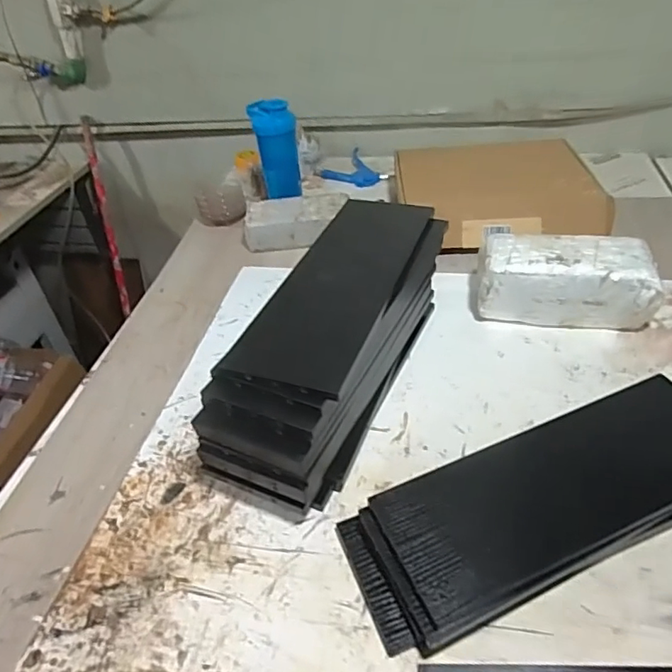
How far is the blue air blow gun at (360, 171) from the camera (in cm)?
127.3
